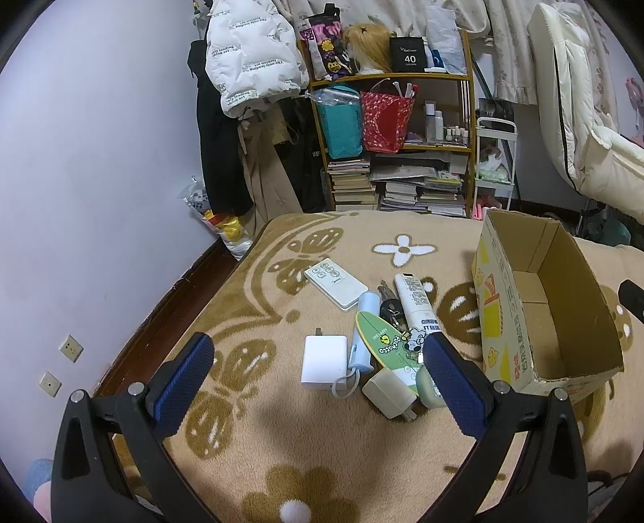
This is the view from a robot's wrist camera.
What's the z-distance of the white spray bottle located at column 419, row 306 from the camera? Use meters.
0.302 metres
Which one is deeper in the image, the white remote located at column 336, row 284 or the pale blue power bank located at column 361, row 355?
the white remote
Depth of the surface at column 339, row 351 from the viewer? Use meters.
0.277 metres
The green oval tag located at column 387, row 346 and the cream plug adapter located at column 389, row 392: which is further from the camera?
the green oval tag
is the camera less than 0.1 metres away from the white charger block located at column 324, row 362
nope
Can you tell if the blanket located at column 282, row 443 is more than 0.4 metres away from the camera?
nope
